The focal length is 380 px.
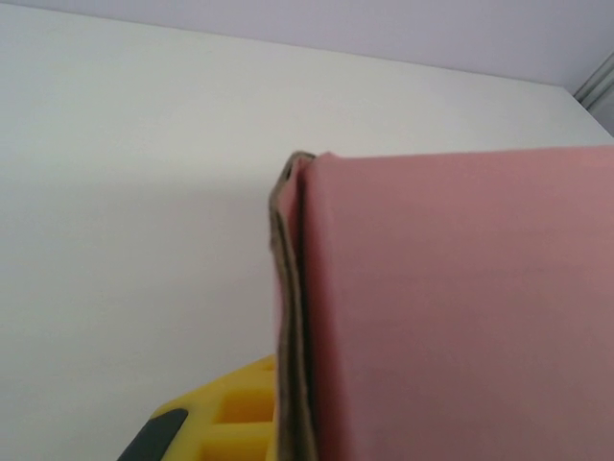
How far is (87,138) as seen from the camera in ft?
1.007

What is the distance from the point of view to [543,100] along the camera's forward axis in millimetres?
619

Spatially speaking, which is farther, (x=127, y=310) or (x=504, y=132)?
(x=504, y=132)

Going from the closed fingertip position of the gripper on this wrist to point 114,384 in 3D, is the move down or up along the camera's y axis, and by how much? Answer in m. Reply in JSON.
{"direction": "down", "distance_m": 0.052}

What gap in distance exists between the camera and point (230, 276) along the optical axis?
0.270 metres

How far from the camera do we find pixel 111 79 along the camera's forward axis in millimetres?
358

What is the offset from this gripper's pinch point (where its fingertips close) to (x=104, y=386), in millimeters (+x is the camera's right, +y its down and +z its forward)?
(-113, 52, 114)

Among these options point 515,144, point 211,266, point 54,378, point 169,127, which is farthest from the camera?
point 515,144

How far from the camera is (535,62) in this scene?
61.0cm

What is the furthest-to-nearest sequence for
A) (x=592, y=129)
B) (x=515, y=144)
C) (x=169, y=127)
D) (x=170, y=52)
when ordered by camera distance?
(x=592, y=129), (x=515, y=144), (x=170, y=52), (x=169, y=127)

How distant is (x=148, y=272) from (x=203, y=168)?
0.356 ft

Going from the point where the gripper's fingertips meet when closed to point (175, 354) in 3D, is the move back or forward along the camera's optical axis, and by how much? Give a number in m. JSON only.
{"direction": "forward", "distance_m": 0.135}

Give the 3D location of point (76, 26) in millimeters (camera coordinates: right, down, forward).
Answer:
(-240, -214, 392)

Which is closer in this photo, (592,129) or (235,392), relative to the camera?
(235,392)

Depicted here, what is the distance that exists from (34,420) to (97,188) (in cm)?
15.8

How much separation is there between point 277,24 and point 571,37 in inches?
18.49

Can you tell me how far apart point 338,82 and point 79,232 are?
34.4cm

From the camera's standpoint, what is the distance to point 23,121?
0.300m

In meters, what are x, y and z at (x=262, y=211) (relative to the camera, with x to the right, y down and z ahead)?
(-0.035, -0.016, 0.313)

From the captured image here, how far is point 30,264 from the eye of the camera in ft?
0.772

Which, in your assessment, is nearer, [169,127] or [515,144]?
[169,127]

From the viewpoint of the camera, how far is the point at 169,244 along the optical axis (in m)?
0.271

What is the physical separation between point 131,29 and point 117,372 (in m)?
0.376

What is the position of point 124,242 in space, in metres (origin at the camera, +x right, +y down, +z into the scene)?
(-0.126, 0.008, 0.262)

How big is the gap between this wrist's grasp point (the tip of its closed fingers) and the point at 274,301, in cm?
17.5

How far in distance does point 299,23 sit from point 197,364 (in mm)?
434

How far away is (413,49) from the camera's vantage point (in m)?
0.544
